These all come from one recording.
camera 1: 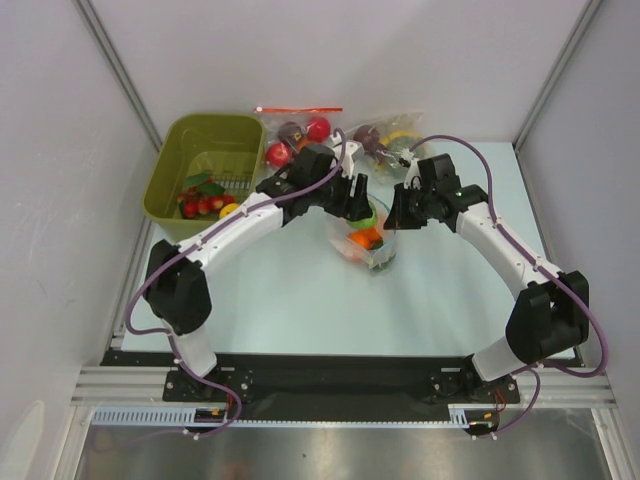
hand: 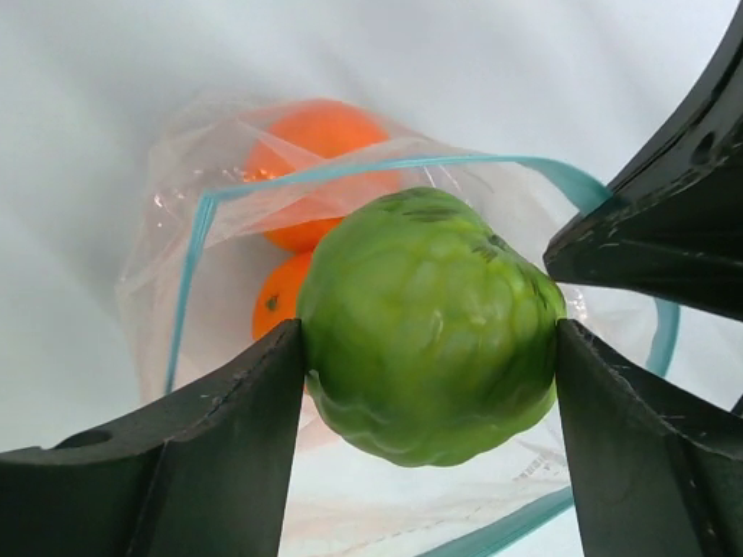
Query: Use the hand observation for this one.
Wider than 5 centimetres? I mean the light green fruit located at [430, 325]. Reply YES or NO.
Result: YES
